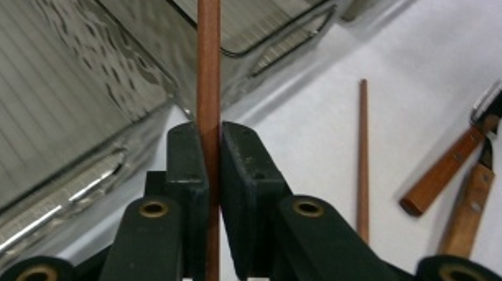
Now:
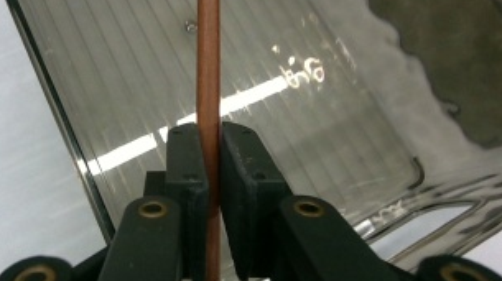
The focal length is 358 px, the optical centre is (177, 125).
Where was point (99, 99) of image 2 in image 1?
out of view
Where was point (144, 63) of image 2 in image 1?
out of view
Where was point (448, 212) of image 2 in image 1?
hidden
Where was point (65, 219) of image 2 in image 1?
out of view
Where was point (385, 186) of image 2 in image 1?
hidden
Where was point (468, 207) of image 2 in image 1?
hidden
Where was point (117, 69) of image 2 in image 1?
out of view
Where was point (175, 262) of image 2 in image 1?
on the gripper
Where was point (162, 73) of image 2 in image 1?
out of view
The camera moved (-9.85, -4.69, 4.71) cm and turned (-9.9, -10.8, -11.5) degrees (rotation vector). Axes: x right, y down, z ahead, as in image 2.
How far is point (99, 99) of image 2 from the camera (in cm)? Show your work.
Match in image 1: out of view, so can't triangulate
Depth by eye: about 18.0 cm
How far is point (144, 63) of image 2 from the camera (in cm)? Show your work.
Match in image 1: out of view, so can't triangulate
Depth by eye: about 18.7 cm
